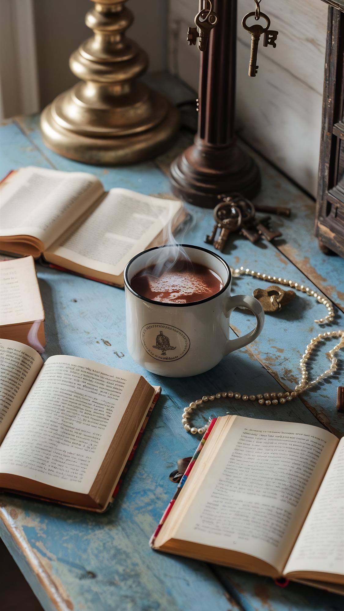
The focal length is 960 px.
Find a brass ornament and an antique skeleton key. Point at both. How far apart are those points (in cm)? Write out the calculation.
Brass ornament: pixel (273, 297), depth ≈ 98.5 cm
Antique skeleton key: pixel (254, 39), depth ≈ 86.4 cm
Gap in the image plane ≈ 23.2 cm
Depth gap = 98.5 − 86.4 = 12.1 cm
Straight-line distance = √(gap in the image plane² + depth gap²) = √(23.2² + 12.1²) = 26.2 cm
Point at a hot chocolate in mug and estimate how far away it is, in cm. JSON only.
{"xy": [184, 321], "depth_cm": 84.4}
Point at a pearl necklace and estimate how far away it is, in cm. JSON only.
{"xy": [303, 360], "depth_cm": 92.2}
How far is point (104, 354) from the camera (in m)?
0.934
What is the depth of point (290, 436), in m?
0.817
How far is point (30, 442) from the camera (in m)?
0.808
